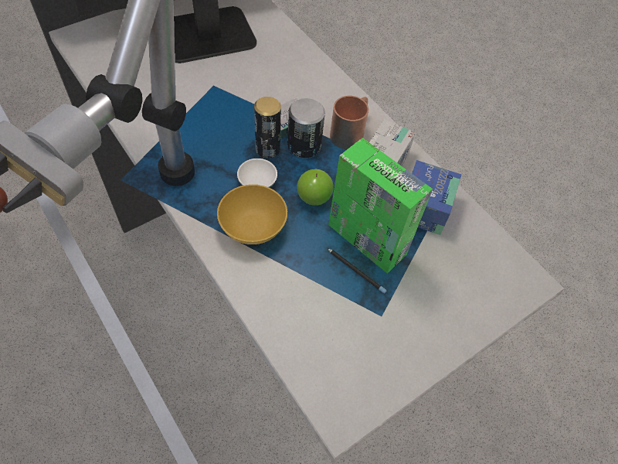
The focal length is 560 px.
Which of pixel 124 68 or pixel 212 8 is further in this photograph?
pixel 212 8

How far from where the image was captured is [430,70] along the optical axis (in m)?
2.744

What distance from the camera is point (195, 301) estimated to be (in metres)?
1.992

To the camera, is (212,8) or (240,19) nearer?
(212,8)

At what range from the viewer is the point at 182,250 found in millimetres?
2103

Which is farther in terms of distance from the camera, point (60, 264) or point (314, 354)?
point (60, 264)

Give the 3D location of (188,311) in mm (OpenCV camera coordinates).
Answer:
(-427, 280, 1971)

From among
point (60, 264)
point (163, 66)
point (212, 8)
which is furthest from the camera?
point (60, 264)

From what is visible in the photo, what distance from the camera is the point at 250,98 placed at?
1.293 metres

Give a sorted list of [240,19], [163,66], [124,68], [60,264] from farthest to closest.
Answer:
[60,264] → [240,19] → [163,66] → [124,68]

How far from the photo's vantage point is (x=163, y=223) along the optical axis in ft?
7.100

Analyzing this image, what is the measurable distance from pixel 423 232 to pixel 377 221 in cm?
18.1

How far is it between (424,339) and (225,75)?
77.2cm

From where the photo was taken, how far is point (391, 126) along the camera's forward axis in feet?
3.835

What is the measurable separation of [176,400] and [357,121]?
1134 millimetres

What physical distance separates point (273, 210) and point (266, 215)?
0.017 m

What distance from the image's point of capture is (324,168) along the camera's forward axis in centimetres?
119.1

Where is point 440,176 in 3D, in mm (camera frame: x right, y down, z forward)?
(260, -109, 1101)

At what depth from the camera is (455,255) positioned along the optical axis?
1.091 metres

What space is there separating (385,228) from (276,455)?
1.054 metres

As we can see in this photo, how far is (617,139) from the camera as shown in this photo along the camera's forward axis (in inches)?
100.83

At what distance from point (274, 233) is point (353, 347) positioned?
9.87 inches

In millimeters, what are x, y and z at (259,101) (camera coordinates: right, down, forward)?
(-98, -257, 1100)
